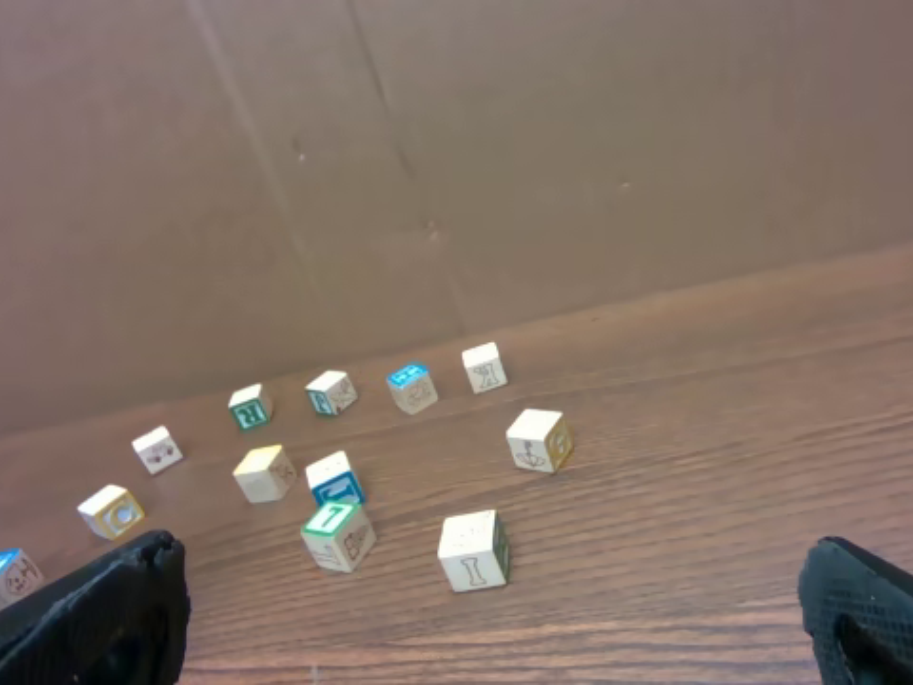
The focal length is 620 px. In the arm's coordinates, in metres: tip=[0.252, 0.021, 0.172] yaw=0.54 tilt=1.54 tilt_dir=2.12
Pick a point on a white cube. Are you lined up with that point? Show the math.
White cube: at (472, 548)
Where the gripper would land if it went straight down: below the picture
Gap right in the picture ≈ -0.066 m
Gap up in the picture ≈ 0.172 m
Picture right, in the arm's axes = (cos(yaw), sin(yaw)) = (cos(0.54), sin(0.54)) = (0.858, 0.514)
Picture up, in the arm's axes = (-sin(yaw), cos(yaw)) = (-0.514, 0.858)
Move = gap right × picture right + gap up × picture up = -0.066 × (0.858, 0.514) + 0.172 × (-0.514, 0.858) = (-0.145, 0.114) m
Target = tip + move = (0.252, 0.021) + (-0.145, 0.114) = (0.107, 0.135) m
Length of the move = √((-0.145)² + 0.114²) = 0.184 m
Lined up (within 0.02 m)? 0.184 ≥ 0.02, so no
